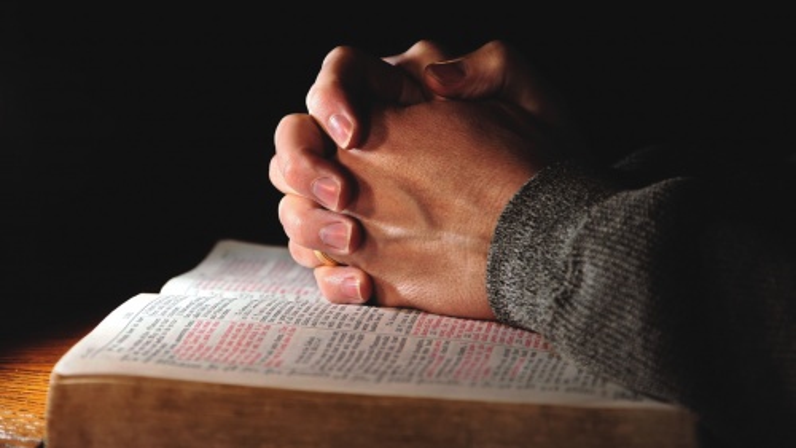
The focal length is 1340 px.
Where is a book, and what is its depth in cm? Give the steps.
Pixel: (328, 373)
Edge pixels: (66, 354), (691, 416)
Span in the image = √((691 - 66)² + (416 - 354)²) = 628 px
Actual span ≈ 22.5 cm
Distance from the camera = focal length × actual span / span in the image = 1340 × 22.5 / 628 = 48.0 cm
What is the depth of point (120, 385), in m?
0.473
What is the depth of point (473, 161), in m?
0.580
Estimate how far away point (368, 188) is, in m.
0.598
